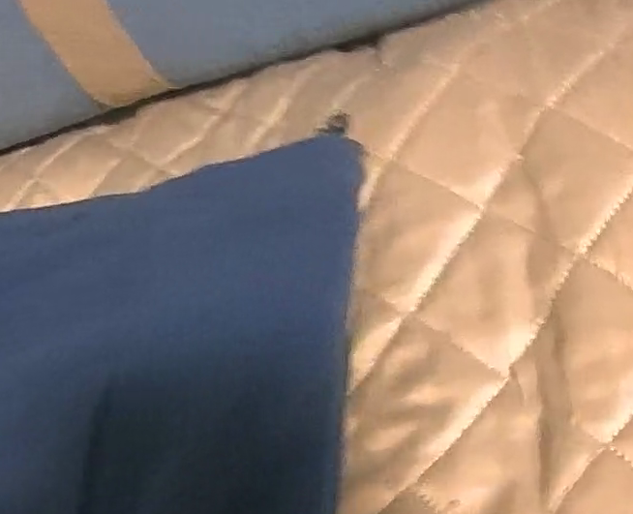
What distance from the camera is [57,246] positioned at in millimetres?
300

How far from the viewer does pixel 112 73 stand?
374mm

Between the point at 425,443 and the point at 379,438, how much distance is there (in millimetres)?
17

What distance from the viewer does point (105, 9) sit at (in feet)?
1.128

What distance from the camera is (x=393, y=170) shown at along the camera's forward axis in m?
0.290

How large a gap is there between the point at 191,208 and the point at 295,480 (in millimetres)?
121

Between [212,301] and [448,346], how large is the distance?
81 mm

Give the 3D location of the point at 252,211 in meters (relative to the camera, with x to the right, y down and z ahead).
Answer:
(-0.023, -0.016, 0.257)

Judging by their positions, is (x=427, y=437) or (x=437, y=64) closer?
(x=427, y=437)

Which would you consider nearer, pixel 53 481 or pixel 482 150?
pixel 53 481

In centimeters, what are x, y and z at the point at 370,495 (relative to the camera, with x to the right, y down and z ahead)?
(1.8, 7.6, 22.3)

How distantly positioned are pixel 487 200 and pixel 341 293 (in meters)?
0.074

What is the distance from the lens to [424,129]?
0.290 metres

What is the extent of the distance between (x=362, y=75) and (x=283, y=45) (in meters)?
0.050

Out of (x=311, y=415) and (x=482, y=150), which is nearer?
(x=311, y=415)

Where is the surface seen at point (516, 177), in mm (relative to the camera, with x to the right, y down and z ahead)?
(74, -31, 259)

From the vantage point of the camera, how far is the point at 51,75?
37.9cm

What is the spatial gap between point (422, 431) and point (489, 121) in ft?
0.411

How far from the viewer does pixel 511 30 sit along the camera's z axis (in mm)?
303

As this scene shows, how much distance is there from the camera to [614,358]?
0.209 meters

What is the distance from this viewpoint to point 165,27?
13.73 inches
